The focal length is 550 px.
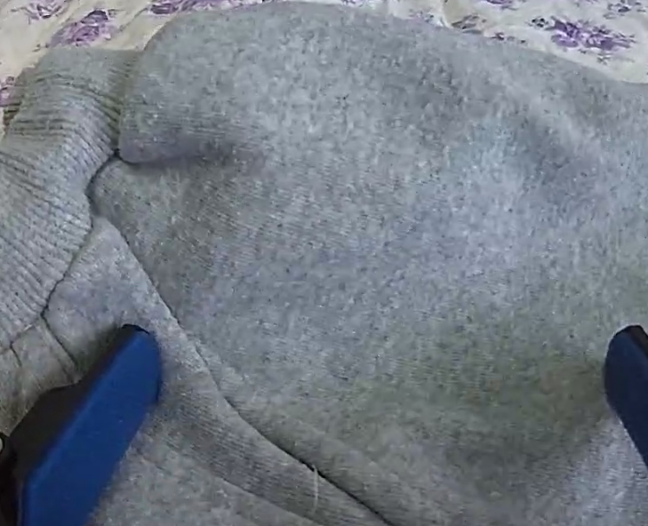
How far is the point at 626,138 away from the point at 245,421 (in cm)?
12.3

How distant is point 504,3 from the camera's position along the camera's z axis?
1.029 ft

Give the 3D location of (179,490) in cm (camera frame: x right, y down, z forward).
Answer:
(-2.8, 4.4, 9.6)

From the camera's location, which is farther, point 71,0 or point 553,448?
point 71,0

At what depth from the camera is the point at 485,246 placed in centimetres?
12.4

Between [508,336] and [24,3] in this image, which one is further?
[24,3]

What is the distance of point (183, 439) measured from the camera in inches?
4.08

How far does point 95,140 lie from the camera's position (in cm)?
11.0

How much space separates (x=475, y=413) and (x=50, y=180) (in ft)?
0.328

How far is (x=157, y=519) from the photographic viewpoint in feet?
0.297

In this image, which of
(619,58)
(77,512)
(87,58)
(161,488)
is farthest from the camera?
(619,58)

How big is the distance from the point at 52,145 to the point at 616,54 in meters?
0.300

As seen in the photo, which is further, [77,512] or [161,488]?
[161,488]

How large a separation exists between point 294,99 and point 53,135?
0.176 ft

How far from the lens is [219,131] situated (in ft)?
0.359

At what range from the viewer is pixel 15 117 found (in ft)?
0.363

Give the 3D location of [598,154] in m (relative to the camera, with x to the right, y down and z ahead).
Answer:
(0.074, -0.028, 0.133)

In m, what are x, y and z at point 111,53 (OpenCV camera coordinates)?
(-0.052, -0.048, 0.118)

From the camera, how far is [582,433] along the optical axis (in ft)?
0.337

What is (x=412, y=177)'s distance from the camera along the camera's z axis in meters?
0.118

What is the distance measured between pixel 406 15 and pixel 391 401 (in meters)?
0.255

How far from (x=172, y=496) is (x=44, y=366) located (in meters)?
0.035

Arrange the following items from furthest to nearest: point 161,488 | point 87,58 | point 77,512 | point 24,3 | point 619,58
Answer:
point 24,3, point 619,58, point 87,58, point 161,488, point 77,512
